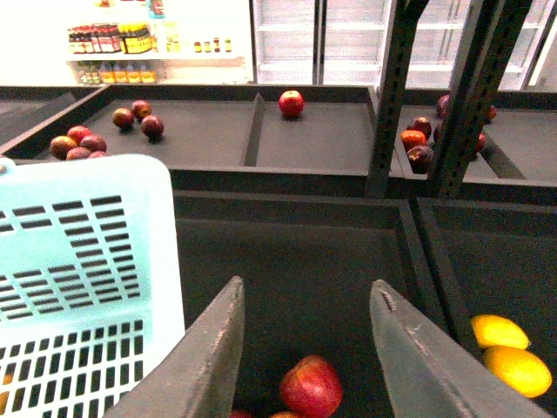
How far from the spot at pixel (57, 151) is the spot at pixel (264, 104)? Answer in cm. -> Roughly 78.1 centimetres
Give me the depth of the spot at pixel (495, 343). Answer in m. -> Roughly 0.526 metres
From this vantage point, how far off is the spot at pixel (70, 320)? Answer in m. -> Roughly 0.389 metres
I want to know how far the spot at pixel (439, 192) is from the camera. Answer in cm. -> Roughly 79.7 centimetres
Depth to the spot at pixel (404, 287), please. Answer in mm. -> Roughly 667 millimetres
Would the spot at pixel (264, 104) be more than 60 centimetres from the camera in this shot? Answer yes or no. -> Yes
